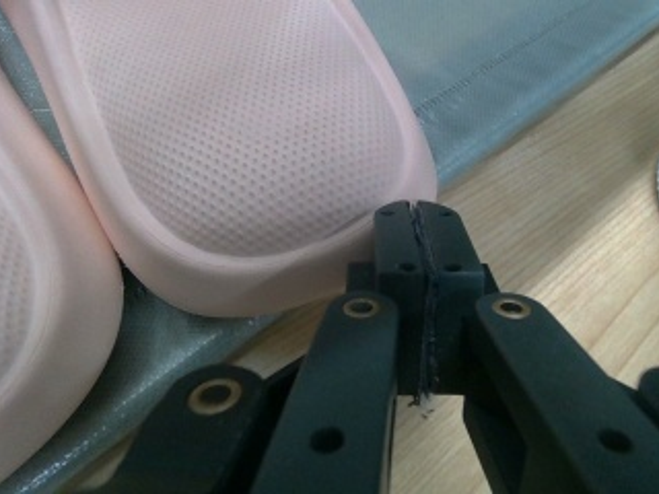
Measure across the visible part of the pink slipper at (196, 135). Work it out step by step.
Physical size: about 8.6 cm
Opposite edges: (83, 186), (382, 54)
Size in pixels = sqrt((382 - 83)^2 + (186 - 54)^2) = 327 px
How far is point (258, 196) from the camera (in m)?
0.105
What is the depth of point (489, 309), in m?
0.075
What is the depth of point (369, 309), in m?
0.077
